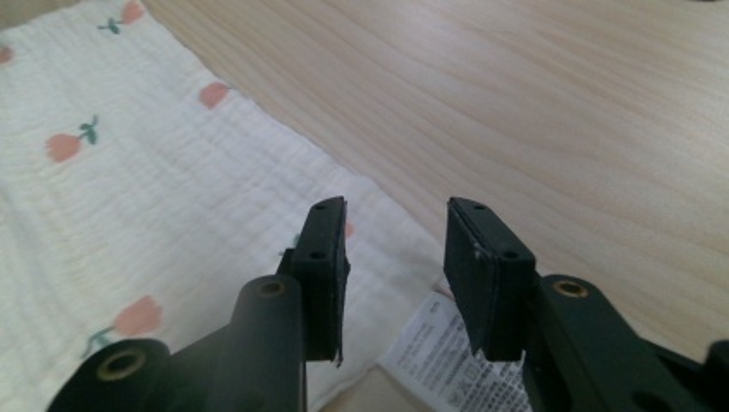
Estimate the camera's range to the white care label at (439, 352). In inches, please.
4.8

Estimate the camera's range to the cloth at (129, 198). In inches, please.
6.3

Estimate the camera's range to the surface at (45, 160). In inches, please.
6.8

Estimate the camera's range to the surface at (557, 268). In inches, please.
5.2

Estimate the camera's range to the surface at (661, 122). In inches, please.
6.3

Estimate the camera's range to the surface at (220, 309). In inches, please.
5.3

